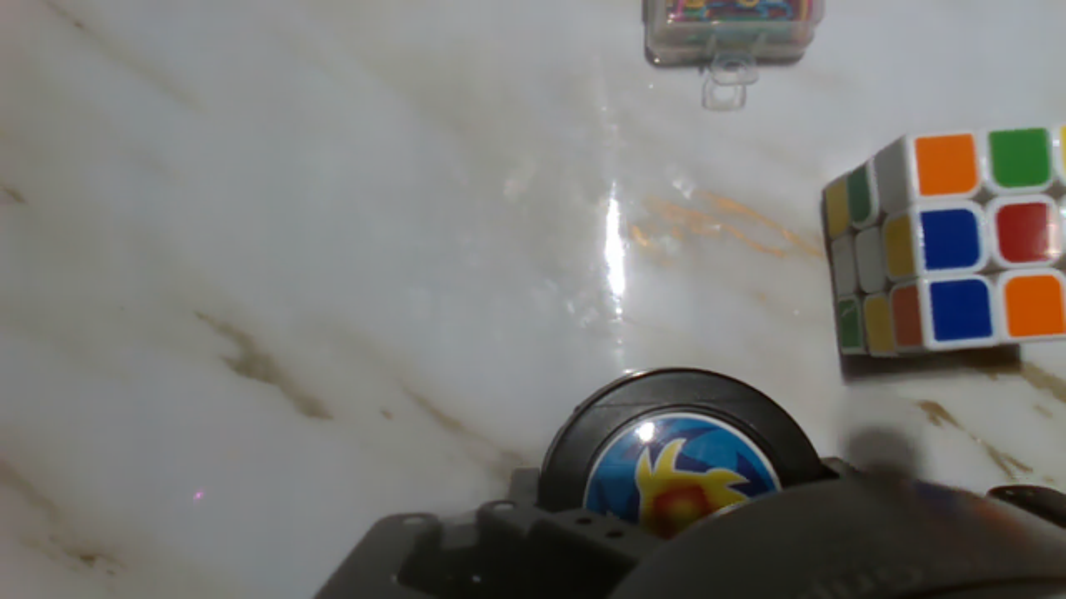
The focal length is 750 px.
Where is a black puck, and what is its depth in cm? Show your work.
Pixel: (678, 443)
Opposite edges: (539, 499), (777, 406)
Apparent span = sqrt((777 - 539)^2 + (499 - 406)^2) = 256 px
Real span ≈ 6.2 cm
Distance = focal length * real span / apparent span = 750 * 6.2 / 256 = 18.2 cm
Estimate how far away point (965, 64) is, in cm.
24.6
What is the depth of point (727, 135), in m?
0.247
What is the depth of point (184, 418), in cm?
24.7
